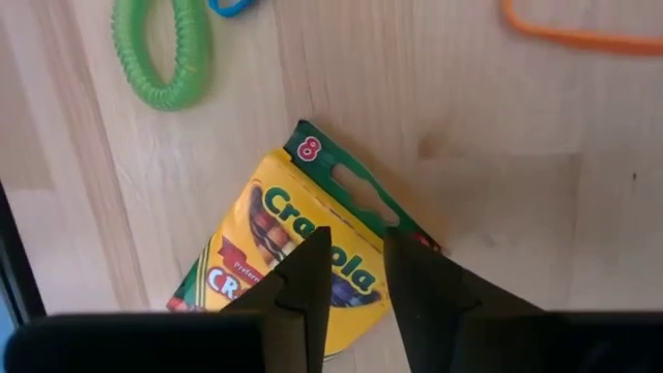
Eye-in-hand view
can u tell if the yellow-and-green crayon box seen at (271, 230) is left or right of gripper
left
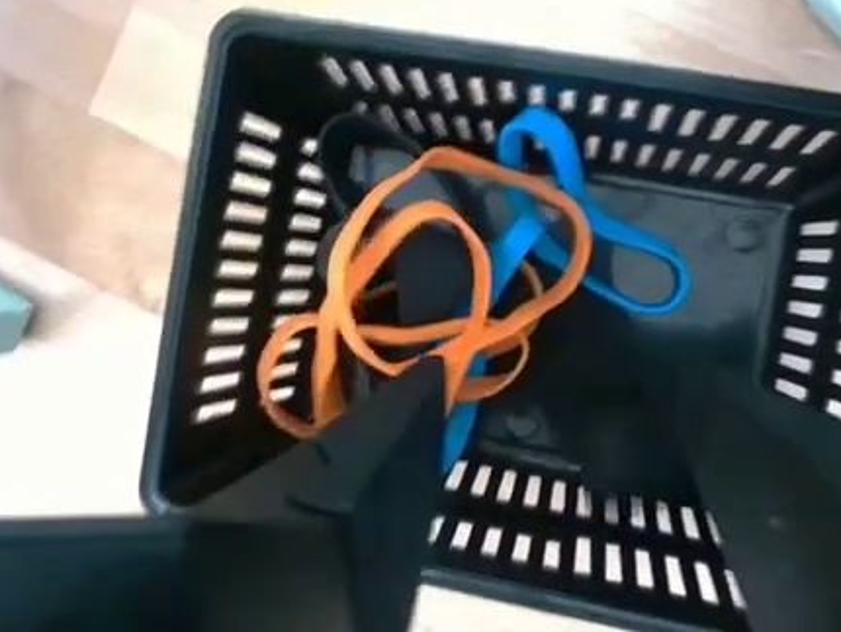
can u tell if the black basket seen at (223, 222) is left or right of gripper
left
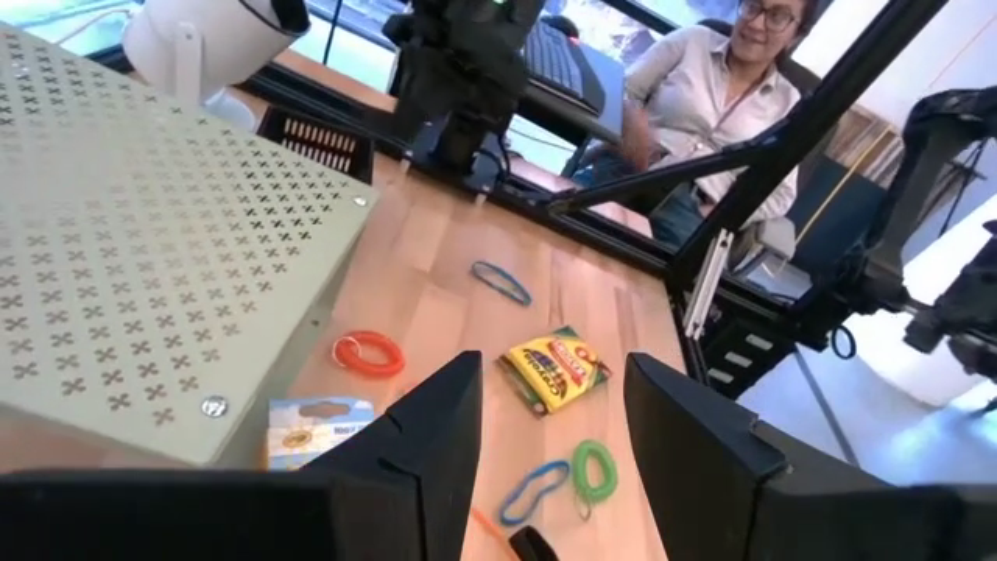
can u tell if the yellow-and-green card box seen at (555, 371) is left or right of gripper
right
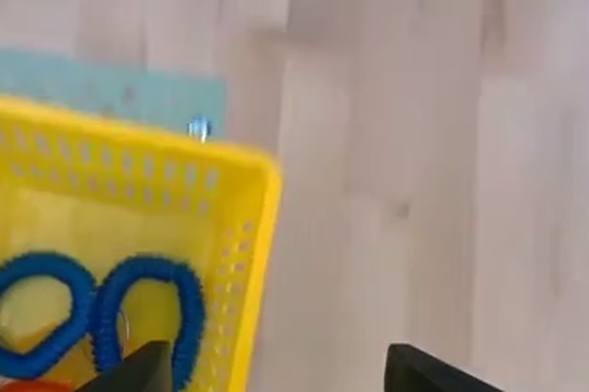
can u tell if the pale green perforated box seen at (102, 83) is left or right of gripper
left
